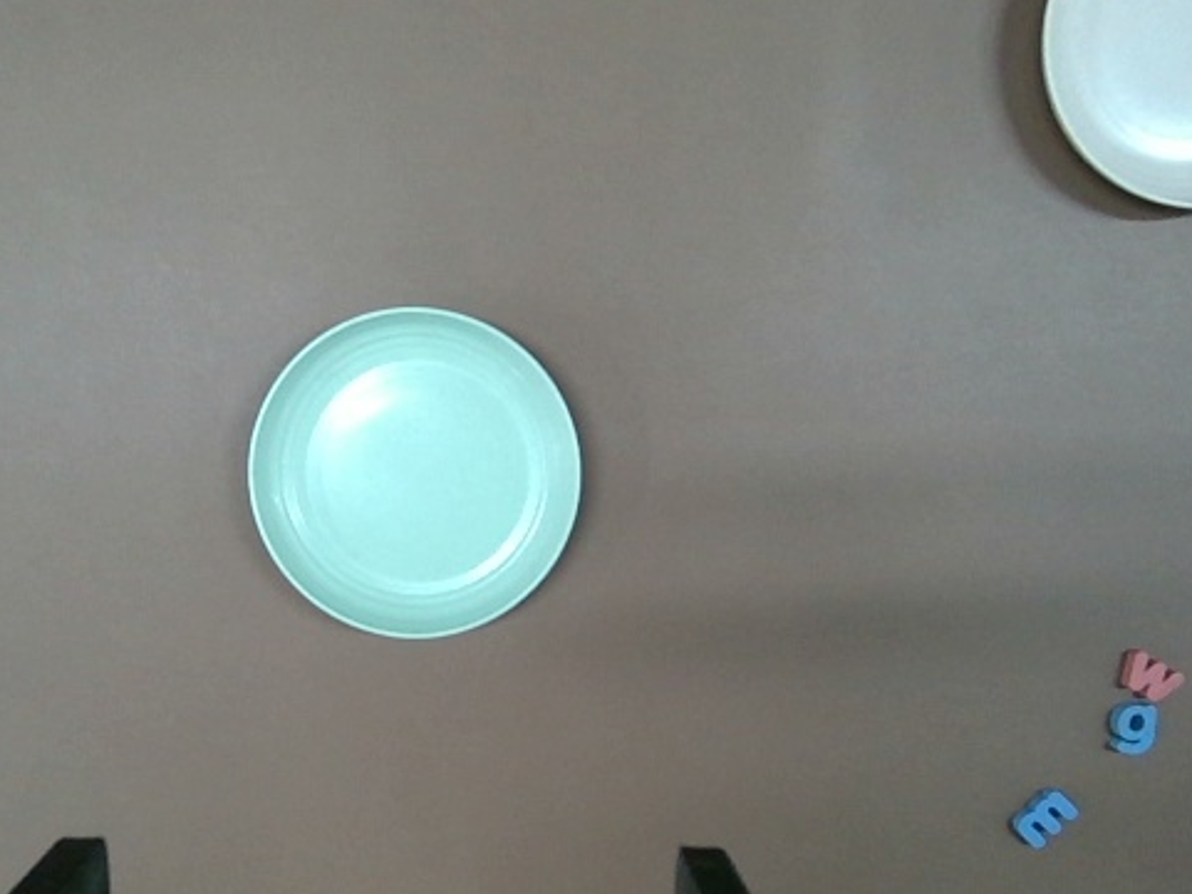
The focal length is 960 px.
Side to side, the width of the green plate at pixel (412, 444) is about twenty centimetres.
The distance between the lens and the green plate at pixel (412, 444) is sixty centimetres.
